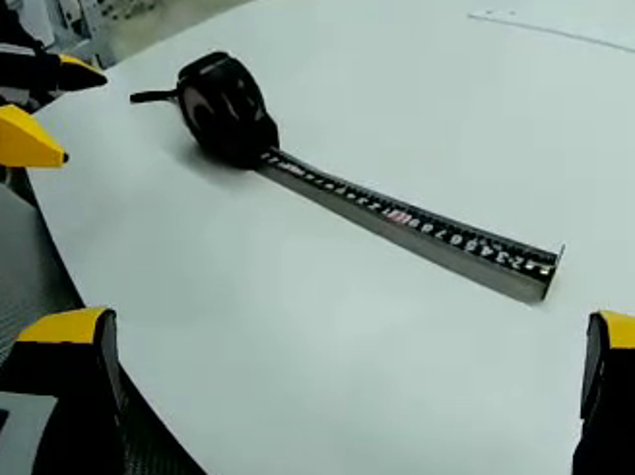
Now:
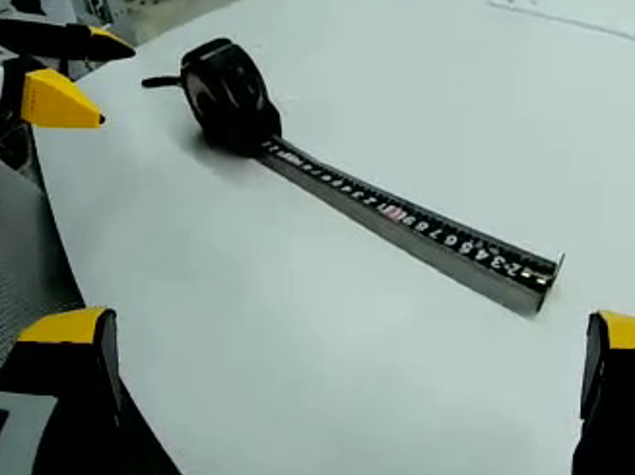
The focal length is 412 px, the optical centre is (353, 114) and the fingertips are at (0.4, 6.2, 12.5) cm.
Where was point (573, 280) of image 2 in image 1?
[571, 270]
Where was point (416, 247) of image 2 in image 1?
[421, 247]
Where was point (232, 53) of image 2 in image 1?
[230, 66]
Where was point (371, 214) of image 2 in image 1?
[376, 218]
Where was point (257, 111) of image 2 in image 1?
[255, 123]
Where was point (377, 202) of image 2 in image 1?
[381, 207]
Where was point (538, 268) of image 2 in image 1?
[540, 260]
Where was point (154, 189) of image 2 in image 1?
[150, 200]
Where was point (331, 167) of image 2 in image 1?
[332, 176]
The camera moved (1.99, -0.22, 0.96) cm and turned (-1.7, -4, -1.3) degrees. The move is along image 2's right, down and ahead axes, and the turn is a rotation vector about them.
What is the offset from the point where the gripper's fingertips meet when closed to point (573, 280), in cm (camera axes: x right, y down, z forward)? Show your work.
In image 1: (571, 270)
Lens distortion: large, but it has little effect on this depth
Without the rotation = (571, 270) rotated by (1.7, 4, 1.3) degrees = (603, 267)
Disparity in x = 603 - 573 = 30 px
Pixels from centre = 603 - 353 = 250 px
Depth = (focal length * move right - pixels from centre * move ahead) / disparity = (412 * 1.99 - 250 * 0.96) / 30 = (819.88 - 240) / 30 = 579.88 / 30 = 19.3 cm
Right of the camera: about 12.3 cm
Down from the camera: about 9.3 cm
Offset = (right, down, depth) - fingertips = (12.3, 9.3, 19.3) - (0.4, 6.2, 12.5) = (11.9, 3.1, 6.8) cm
Between the fingers? no
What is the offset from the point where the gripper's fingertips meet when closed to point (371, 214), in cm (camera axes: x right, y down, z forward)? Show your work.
In image 1: (376, 218)
Lens distortion: small
Without the rotation = (376, 218) rotated by (1.7, 4, 1.3) degrees = (403, 207)
Disparity in x = 403 - 371 = 32 px
Pixels from centre = 403 - 353 = 50 px
Depth = (focal length * move right - pixels from centre * move ahead) / disparity = (412 * 1.99 - 50 * 0.96) / 32 = (819.88 - 48) / 32 = 771.88 / 32 = 24.1 cm
Right of the camera: about 1.1 cm
Down from the camera: about 6.0 cm
Offset = (right, down, depth) - fingertips = (1.1, 6.0, 24.1) - (0.4, 6.2, 12.5) = (0.7, -0.2, 11.6) cm
Between the fingers? no
